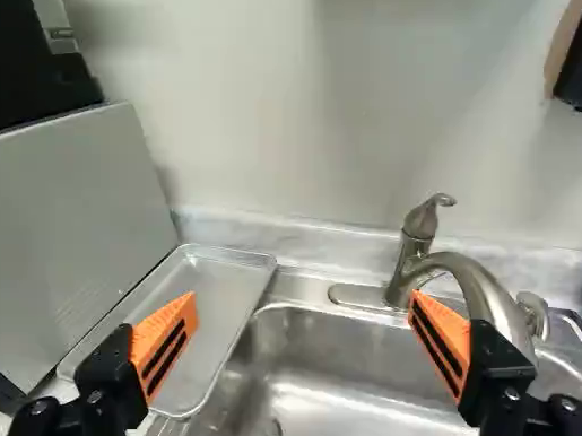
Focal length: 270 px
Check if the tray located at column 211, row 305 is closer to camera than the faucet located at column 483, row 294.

no

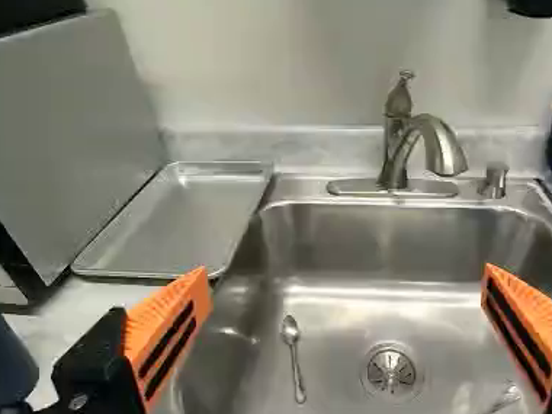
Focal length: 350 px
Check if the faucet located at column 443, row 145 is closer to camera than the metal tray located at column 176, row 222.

yes

